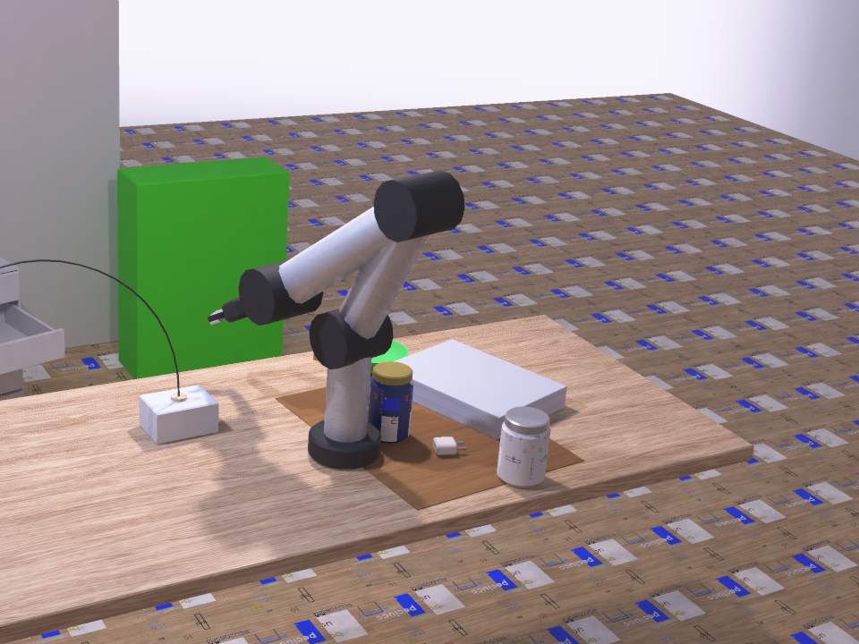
| viewer distance to the jar at pixel column 523, row 446 | 1.99 meters |
| the spot at pixel column 828, row 493 farther than the spot at pixel column 541, row 387 by | 1.41 meters |
| measured depth of the box at pixel column 478, row 386 | 2.24 meters |
| lens-to-plug at pixel column 446, row 445 distance | 2.09 meters |
| deeper object, the spot at pixel column 535, row 326 vs the spot at pixel column 392, row 396 | the spot at pixel column 535, row 326 |
